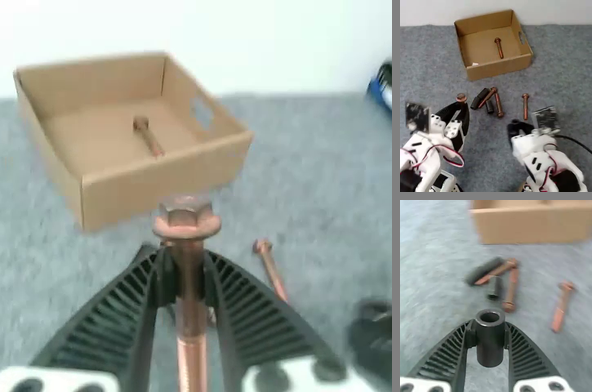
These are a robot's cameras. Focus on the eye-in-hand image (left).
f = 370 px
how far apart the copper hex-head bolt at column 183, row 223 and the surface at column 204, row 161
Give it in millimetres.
262 millimeters.
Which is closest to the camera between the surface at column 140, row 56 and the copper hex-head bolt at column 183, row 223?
The copper hex-head bolt at column 183, row 223.
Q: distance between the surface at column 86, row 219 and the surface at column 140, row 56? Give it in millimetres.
240 millimeters.
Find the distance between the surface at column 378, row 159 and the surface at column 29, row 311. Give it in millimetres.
486 millimeters.
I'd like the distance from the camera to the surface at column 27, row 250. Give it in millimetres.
327 millimeters.
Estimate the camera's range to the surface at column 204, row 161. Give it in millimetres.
371 millimeters.
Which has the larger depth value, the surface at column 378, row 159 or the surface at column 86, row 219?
The surface at column 378, row 159.
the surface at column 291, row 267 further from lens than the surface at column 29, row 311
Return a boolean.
True
